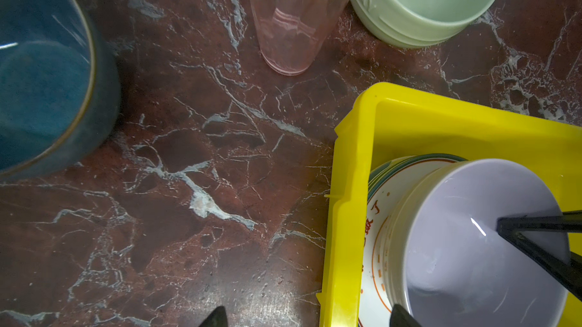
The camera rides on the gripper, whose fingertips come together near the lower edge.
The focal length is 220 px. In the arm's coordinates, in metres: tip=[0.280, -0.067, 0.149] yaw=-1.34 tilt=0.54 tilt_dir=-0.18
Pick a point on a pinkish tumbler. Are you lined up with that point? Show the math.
Pinkish tumbler: at (294, 24)
Spot straight below the gripper: (276, 247)
Gap right in the picture ≈ 0.005 m
Gap up in the picture ≈ 0.162 m
Picture right, in the arm's axes = (cos(yaw), sin(yaw)) = (cos(-1.34), sin(-1.34)) = (0.229, -0.973)
Picture up, in the arm's axes = (-sin(yaw), cos(yaw)) = (0.973, 0.229)
Move = gap right × picture right + gap up × picture up = 0.005 × (0.229, -0.973) + 0.162 × (0.973, 0.229) = (0.159, 0.032) m
New position = tip + move = (0.280, -0.067) + (0.159, 0.032) = (0.439, -0.035) m
Distance to move = √(0.159² + 0.032²) = 0.162 m
Lined up (within 0.02 m)? 0.162 ≥ 0.02, so no
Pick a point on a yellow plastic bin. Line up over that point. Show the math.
Yellow plastic bin: at (399, 122)
Spot straight below the gripper: (276, 247)
Gap right in the picture ≈ 0.090 m
Gap up in the picture ≈ 0.103 m
Picture right, in the arm's axes = (cos(yaw), sin(yaw)) = (cos(-1.34), sin(-1.34)) = (0.229, -0.973)
Picture up, in the arm's axes = (-sin(yaw), cos(yaw)) = (0.973, 0.229)
Move = gap right × picture right + gap up × picture up = 0.090 × (0.229, -0.973) + 0.103 × (0.973, 0.229) = (0.121, -0.064) m
New position = tip + move = (0.280, -0.067) + (0.121, -0.064) = (0.401, -0.131) m
Distance to move = √(0.121² + (-0.064)²) = 0.137 m
Lined up before the move (within 0.02 m)? 0.137 ≥ 0.02, so no
